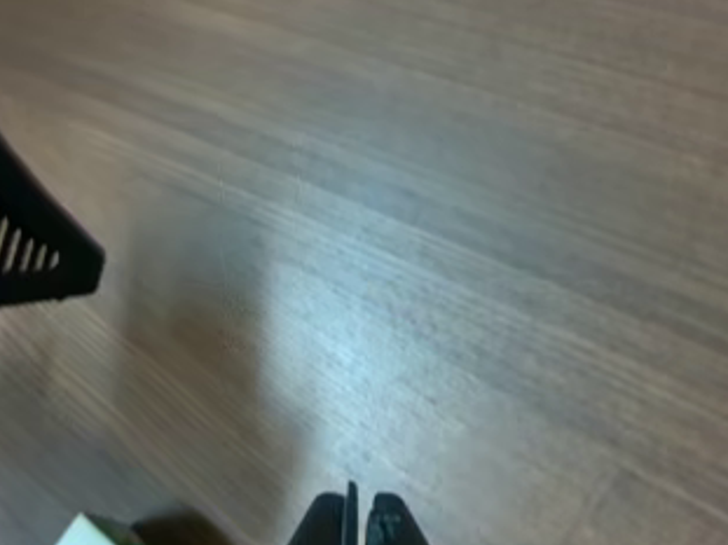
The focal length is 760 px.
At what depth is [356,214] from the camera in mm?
305

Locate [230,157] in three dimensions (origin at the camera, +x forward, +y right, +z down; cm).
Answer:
(33.9, -6.0, -5.2)

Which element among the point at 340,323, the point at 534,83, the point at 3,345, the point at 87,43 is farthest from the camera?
the point at 87,43

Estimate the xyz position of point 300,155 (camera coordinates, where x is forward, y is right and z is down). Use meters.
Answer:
(0.328, -0.027, -0.051)

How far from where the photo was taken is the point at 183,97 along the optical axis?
0.367 m

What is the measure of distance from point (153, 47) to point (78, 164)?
0.245 feet

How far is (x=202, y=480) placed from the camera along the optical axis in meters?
0.274

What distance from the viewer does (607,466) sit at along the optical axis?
0.235 metres

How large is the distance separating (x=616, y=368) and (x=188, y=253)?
7.01 inches

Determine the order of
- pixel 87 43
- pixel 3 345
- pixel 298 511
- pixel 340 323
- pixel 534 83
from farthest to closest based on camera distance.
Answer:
pixel 87 43, pixel 3 345, pixel 534 83, pixel 340 323, pixel 298 511

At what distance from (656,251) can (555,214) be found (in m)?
0.038

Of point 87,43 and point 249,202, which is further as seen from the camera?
point 87,43

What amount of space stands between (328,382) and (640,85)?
0.539ft

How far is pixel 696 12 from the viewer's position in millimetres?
298

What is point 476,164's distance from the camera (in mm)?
298

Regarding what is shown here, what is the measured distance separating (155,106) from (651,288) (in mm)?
246

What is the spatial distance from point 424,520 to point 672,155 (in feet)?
0.510

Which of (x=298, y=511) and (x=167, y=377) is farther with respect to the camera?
(x=167, y=377)

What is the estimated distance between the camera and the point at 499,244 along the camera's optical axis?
28.0 centimetres

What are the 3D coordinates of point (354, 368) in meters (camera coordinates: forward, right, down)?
(0.276, -0.003, 0.034)

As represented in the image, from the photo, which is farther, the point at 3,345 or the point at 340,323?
the point at 3,345

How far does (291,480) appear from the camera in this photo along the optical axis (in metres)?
0.265

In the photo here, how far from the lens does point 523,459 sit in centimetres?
24.4
